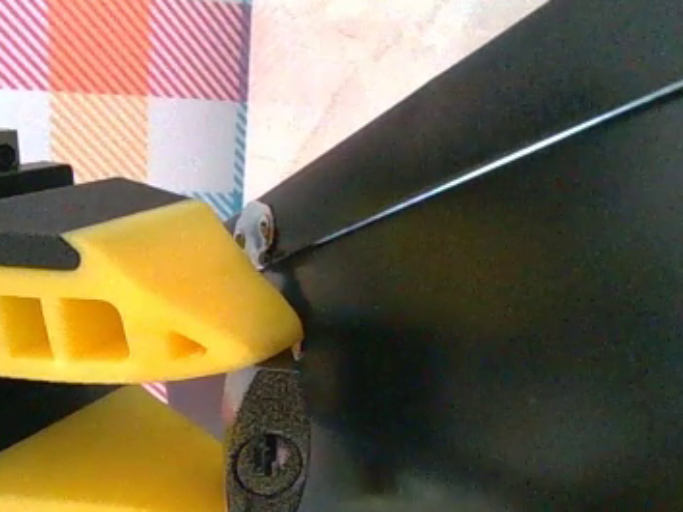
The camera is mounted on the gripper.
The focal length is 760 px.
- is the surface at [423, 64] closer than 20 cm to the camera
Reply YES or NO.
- NO
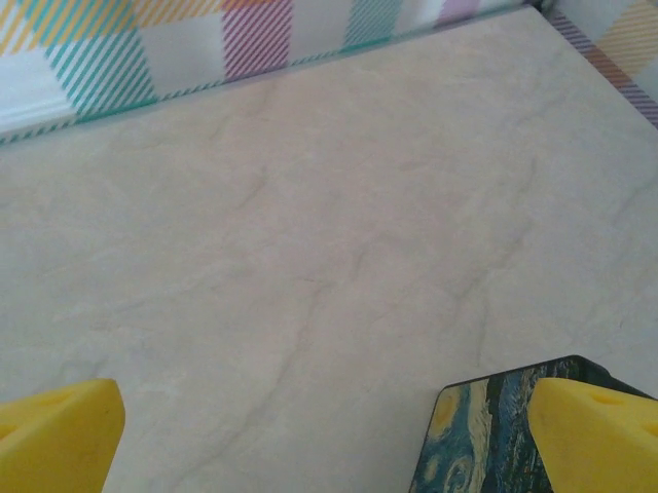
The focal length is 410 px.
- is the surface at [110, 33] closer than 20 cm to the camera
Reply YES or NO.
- NO
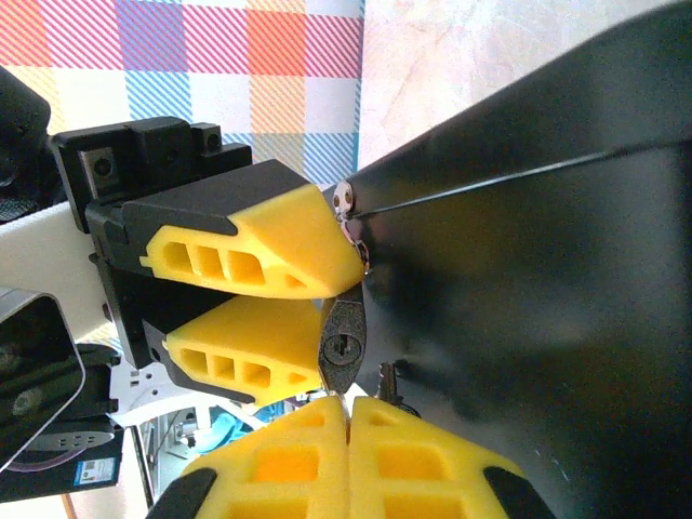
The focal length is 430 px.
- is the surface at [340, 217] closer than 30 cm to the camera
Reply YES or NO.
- YES
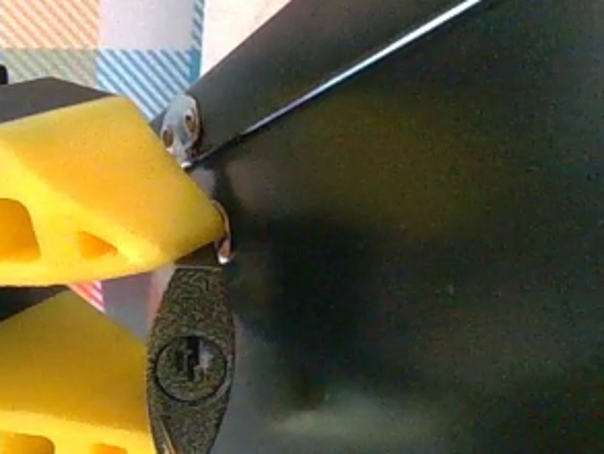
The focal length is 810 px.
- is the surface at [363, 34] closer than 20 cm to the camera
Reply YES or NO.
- YES
